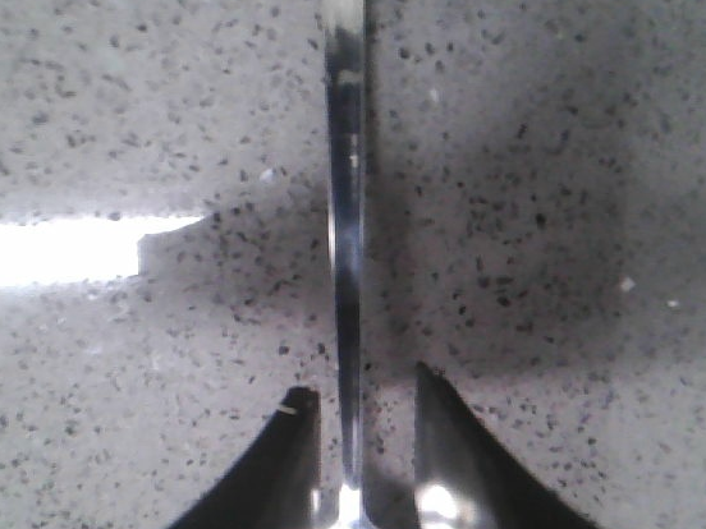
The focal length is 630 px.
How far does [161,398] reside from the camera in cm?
15.1

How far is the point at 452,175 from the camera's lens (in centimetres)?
13.8

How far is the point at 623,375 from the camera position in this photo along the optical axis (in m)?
0.154

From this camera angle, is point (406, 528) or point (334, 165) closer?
point (334, 165)

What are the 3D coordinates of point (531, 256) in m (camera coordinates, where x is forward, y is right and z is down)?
(0.144, 0.041, -0.002)

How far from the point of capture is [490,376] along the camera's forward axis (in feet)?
0.502

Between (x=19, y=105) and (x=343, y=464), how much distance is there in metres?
0.109

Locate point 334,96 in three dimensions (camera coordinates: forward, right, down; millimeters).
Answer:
(132, -4, -35)

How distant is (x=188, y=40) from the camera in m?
0.129

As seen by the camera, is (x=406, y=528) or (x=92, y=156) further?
(x=406, y=528)

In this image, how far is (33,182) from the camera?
0.136 m

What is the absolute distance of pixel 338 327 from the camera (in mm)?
147

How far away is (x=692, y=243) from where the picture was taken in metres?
0.145

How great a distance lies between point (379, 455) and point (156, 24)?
11.1cm

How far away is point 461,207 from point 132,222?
73mm

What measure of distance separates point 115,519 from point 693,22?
0.578 ft

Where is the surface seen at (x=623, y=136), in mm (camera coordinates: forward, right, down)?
(137, 59, -28)

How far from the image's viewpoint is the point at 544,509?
7.4cm

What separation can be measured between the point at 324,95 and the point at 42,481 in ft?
0.379

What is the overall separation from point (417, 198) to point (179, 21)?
2.41 inches

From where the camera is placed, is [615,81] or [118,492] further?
[118,492]
